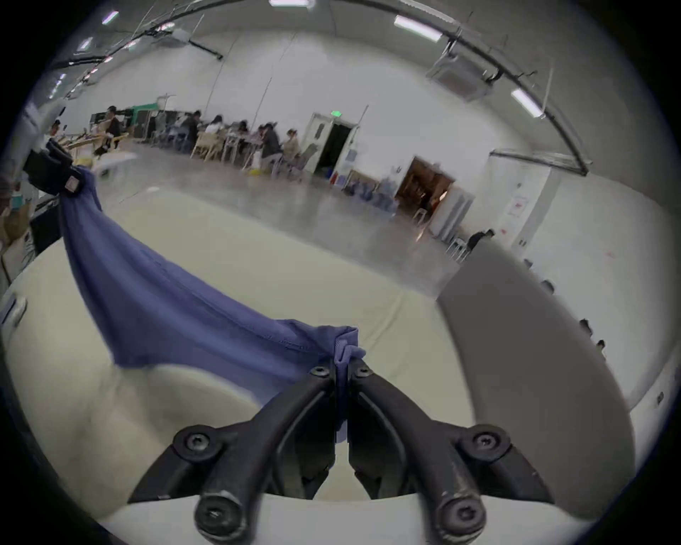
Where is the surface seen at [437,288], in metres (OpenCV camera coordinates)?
(1.465, 0.233, 2.817)

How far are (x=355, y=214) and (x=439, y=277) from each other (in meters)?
2.140

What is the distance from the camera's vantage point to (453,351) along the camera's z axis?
799 millimetres

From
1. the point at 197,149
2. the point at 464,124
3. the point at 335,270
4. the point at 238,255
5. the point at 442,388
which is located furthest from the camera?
the point at 464,124

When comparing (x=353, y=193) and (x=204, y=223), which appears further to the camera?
(x=353, y=193)

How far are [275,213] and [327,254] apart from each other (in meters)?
1.895

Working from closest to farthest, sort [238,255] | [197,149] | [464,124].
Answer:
[238,255], [197,149], [464,124]

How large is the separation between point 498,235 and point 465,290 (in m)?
7.330

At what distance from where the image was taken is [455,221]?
5.516 m

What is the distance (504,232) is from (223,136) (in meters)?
9.320

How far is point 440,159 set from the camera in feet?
17.918

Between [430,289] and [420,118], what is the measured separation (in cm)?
575.8

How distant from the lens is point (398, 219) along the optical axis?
5.839m

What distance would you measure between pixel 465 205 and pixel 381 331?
6.195 meters

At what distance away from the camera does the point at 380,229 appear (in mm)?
4048

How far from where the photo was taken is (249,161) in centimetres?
405.5

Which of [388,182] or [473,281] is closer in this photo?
[473,281]

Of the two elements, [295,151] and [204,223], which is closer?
[204,223]

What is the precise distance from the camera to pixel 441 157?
5424mm

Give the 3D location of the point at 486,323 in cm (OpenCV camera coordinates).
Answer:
(61.7, 21.3, 68.9)

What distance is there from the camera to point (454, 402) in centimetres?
55.9

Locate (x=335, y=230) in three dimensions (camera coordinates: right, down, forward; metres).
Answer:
(-0.082, -0.640, 2.972)

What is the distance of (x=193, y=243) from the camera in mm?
718
